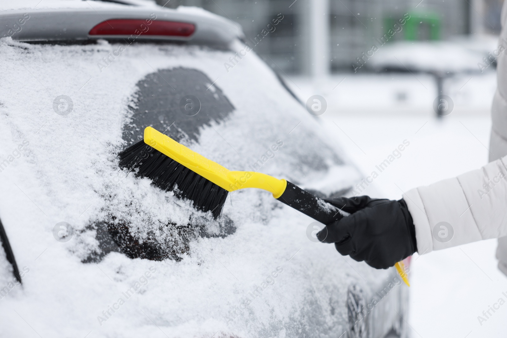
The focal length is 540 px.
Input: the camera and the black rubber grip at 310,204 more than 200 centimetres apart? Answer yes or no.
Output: No.
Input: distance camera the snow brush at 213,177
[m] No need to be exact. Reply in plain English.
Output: The snow brush at 213,177 appears at a camera distance of 0.83 metres.
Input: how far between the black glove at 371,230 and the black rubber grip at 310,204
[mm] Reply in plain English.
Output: Straight-line distance, the black glove at 371,230 to the black rubber grip at 310,204: 115 millimetres.
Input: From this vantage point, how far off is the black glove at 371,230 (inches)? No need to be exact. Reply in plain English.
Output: The range from the camera to the black glove at 371,230 is 35 inches.
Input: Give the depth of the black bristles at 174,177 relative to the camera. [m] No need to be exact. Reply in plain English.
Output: Along the camera's viewing axis, the black bristles at 174,177 is 0.82 metres out.
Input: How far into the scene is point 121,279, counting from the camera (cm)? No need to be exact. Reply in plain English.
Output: From the lens, point 121,279 is about 71 centimetres away.
